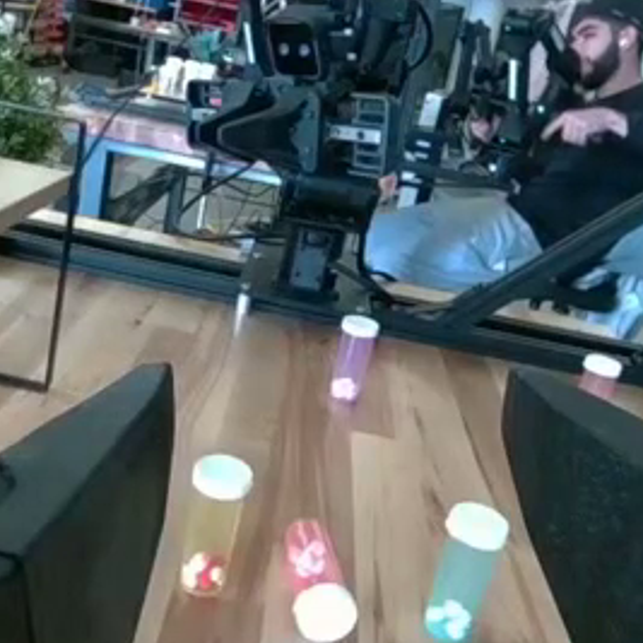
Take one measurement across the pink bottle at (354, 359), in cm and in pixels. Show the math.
Real size ~ 6.8 cm
Opposite edges: (347, 401), (362, 316)
Apparent size = sqrt((362 - 347)**2 + (401 - 316)**2) = 86 px
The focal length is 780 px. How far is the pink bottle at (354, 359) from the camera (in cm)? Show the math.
Depth = focal length * real size / apparent size = 780 * 6.8 / 86 = 61.7 cm
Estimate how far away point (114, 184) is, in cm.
214.4
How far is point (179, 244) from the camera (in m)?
0.860
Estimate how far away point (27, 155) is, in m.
0.627
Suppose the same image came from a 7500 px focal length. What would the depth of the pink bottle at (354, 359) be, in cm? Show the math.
Depth = focal length * real size / apparent size = 7500 * 6.8 / 86 = 593.0 cm
